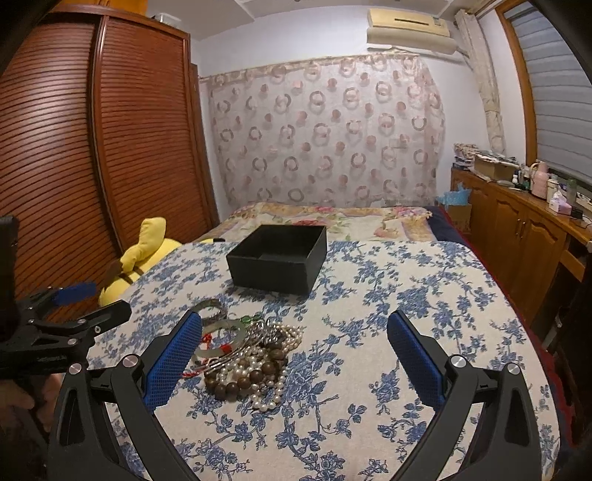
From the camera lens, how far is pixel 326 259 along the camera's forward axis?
0.407 metres

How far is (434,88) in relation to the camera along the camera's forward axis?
1.429 metres

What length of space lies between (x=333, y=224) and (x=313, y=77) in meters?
1.504

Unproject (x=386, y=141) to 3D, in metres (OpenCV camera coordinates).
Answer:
(0.838, -1.001, 1.815)

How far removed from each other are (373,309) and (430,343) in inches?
8.41

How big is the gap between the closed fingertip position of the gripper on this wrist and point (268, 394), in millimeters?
122

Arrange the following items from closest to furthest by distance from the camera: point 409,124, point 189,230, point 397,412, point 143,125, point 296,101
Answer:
point 397,412
point 143,125
point 189,230
point 409,124
point 296,101

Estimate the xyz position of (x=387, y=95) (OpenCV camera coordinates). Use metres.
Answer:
(0.845, -1.408, 1.603)

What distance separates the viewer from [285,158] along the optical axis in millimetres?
2096

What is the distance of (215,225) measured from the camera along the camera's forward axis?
1541 millimetres

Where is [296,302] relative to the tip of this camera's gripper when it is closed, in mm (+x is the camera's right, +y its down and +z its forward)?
(1, 37, 182)

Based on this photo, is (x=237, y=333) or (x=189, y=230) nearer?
(x=237, y=333)

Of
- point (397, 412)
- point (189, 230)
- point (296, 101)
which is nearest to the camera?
point (397, 412)

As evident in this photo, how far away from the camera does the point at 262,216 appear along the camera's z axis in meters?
1.451

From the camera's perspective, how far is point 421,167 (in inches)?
71.41

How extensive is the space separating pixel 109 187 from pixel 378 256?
998mm

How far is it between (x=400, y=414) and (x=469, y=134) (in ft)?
8.137

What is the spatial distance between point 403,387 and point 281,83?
2.347m

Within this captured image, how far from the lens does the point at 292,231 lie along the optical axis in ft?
1.372

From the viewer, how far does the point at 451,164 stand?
1746 millimetres

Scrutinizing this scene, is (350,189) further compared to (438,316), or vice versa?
(350,189)

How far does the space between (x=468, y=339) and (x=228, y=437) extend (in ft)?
0.906

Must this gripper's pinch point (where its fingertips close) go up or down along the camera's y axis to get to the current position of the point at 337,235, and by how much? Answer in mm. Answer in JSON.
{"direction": "up", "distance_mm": 108}

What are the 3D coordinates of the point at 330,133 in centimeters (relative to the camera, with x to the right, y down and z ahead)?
(33.2, -107.9, 190.5)

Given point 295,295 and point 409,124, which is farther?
point 409,124

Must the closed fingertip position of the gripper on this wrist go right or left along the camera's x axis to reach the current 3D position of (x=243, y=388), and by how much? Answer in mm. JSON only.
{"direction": "left", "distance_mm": 51}

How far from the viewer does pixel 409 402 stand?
15.6cm
